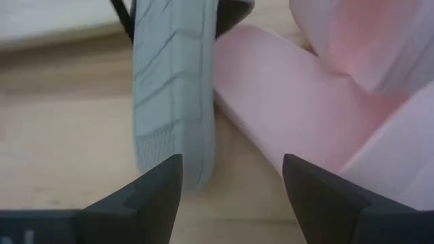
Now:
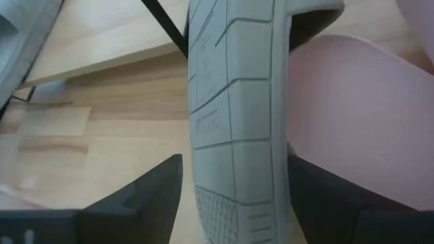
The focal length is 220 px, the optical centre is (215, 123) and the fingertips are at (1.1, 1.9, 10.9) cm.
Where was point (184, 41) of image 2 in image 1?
[129, 20]
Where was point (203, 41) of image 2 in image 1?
[151, 13]
